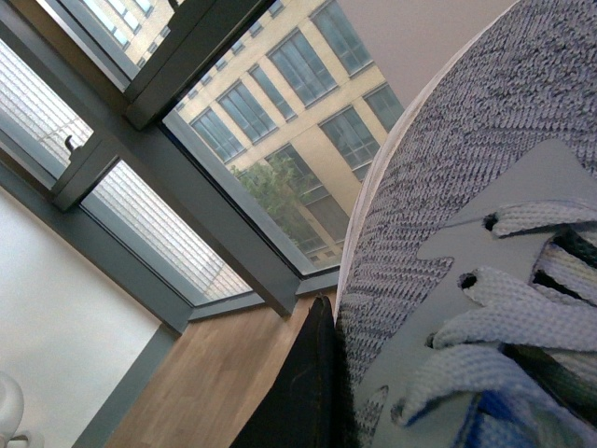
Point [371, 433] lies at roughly 7 cm from the camera.
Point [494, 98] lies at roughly 9 cm from the camera.
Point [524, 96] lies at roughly 9 cm from the camera.
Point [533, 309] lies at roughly 6 cm from the camera.
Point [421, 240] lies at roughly 8 cm from the camera.
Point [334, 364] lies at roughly 8 cm from the camera.
